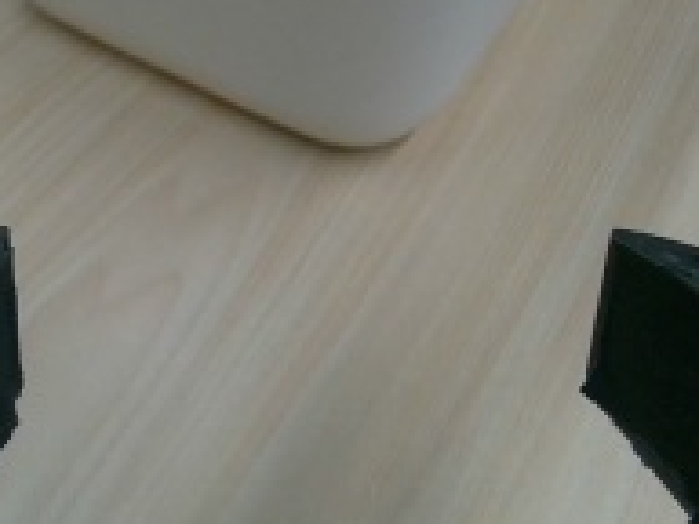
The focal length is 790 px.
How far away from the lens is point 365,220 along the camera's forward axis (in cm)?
24.7

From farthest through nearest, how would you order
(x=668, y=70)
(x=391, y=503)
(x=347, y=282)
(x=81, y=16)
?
(x=668, y=70) > (x=81, y=16) > (x=347, y=282) > (x=391, y=503)

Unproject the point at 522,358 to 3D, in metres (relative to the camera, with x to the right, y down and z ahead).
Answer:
(0.046, 0.026, 0.228)

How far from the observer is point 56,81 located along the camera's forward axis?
10.38 inches

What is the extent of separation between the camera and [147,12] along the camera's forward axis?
0.24 m

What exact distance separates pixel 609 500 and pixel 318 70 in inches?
5.39

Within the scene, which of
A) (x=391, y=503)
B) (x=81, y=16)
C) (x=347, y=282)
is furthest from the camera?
(x=81, y=16)

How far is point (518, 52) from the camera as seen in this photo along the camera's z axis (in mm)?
294

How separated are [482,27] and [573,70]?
2.56 inches

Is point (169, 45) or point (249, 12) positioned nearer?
point (249, 12)

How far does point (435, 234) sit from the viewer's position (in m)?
0.25

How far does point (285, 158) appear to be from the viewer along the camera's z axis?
25.6 centimetres

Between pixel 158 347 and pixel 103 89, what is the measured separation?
10.2 cm

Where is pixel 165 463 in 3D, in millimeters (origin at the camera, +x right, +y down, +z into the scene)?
(-47, 51, 199)

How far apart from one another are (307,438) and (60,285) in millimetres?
84

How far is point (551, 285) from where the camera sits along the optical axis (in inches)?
9.52

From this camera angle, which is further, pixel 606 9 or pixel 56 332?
pixel 606 9

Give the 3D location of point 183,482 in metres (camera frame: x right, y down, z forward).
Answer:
(-0.042, 0.055, 0.197)

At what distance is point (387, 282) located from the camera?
0.773ft

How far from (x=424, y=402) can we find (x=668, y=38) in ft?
0.59

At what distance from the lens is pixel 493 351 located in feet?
0.75

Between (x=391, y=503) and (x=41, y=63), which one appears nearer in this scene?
(x=391, y=503)
